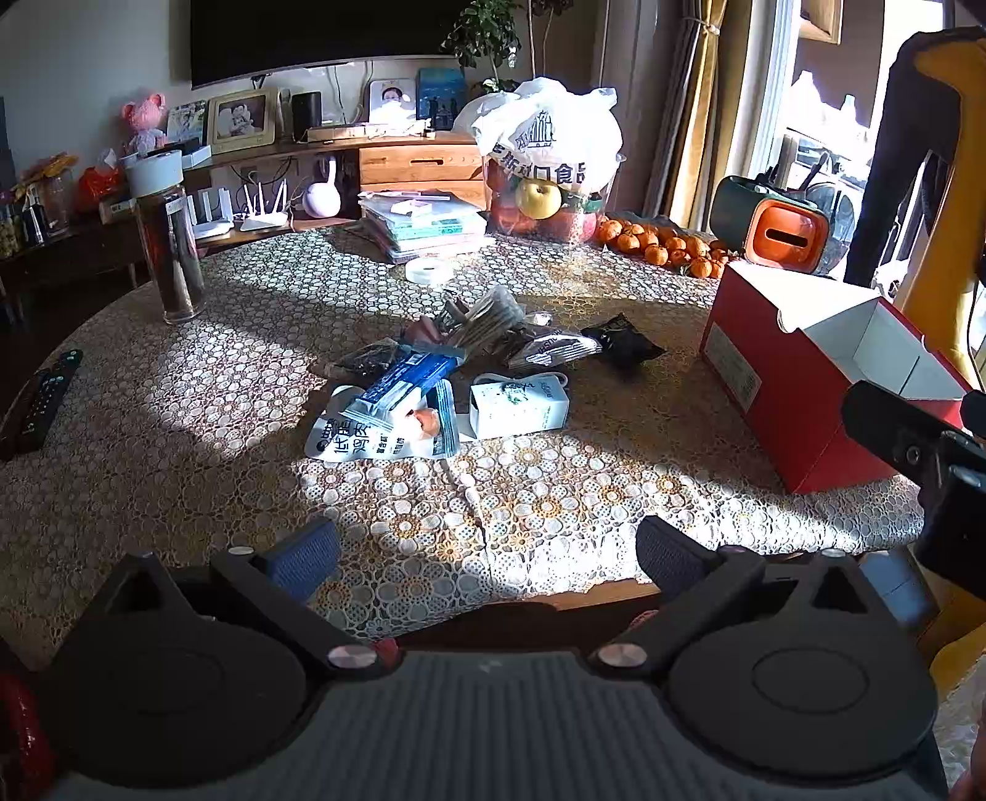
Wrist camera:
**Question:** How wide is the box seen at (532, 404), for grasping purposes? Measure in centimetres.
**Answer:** 4.1 centimetres

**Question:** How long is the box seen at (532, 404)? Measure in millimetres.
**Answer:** My estimate is 74 millimetres.

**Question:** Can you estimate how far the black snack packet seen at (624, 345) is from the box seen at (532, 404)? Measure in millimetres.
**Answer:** 140 millimetres or so.

